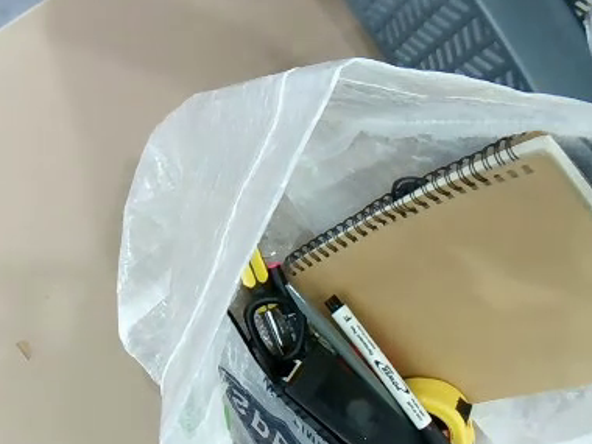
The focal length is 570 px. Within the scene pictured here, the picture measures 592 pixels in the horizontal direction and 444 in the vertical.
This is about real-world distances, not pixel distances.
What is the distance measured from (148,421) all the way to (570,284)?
10.27 inches

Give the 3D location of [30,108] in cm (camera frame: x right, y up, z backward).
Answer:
(-17.0, 7.8, -33.6)

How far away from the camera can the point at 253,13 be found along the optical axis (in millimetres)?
378

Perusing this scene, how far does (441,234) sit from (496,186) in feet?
0.150

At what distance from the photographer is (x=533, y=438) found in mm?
324

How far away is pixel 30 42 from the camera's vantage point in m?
0.339

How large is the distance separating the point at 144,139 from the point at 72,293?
0.357 ft

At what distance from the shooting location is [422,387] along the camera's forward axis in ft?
1.084

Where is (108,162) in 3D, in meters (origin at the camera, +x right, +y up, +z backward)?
(-0.118, 0.039, -0.345)

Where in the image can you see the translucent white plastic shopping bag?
[189, 218]

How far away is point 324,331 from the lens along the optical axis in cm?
32.8

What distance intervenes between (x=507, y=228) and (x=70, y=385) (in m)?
0.270

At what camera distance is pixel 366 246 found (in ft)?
0.983

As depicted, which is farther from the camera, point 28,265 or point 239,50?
point 239,50

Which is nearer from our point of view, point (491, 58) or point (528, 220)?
point (528, 220)

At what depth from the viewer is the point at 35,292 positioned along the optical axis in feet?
1.072

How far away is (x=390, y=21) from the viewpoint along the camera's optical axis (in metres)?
0.365

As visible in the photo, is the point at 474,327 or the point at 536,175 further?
the point at 474,327
